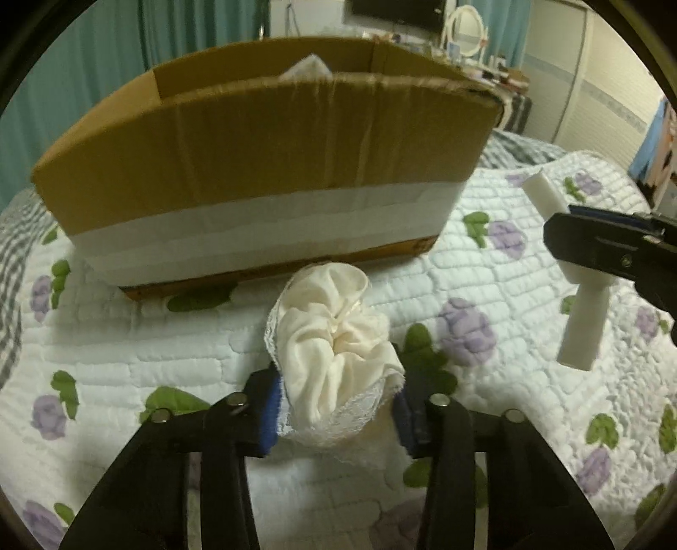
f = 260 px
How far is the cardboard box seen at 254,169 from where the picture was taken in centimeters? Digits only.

8.3

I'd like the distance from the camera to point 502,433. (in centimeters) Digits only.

6.1

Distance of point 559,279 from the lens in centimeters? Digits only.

17.1

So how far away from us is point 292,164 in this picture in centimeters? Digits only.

8.5

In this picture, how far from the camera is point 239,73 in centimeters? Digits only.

16.8

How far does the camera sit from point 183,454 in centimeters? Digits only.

6.1

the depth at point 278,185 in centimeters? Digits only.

9.1

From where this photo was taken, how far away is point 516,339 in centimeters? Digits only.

14.1

